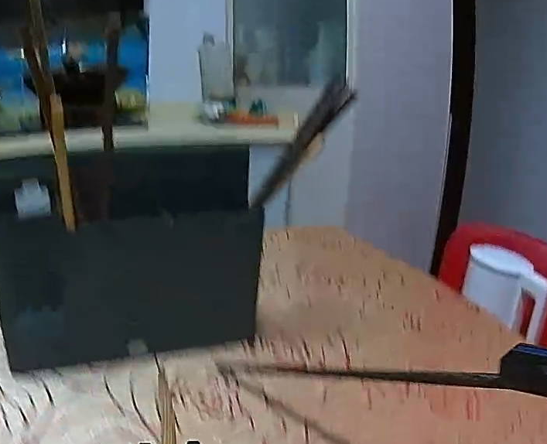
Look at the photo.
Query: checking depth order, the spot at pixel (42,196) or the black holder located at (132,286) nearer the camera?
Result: spot at pixel (42,196)
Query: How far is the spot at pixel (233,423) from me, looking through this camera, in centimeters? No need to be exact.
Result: 30
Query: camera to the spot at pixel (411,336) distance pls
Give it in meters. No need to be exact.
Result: 0.45
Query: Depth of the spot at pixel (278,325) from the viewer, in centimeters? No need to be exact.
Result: 44
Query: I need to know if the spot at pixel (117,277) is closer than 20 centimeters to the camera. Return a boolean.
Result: False
